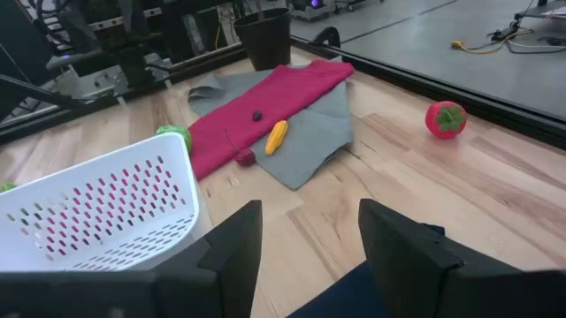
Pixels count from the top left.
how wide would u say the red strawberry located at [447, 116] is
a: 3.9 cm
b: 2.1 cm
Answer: a: 3.9 cm
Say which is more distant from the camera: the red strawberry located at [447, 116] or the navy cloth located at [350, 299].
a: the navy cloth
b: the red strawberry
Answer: b: the red strawberry
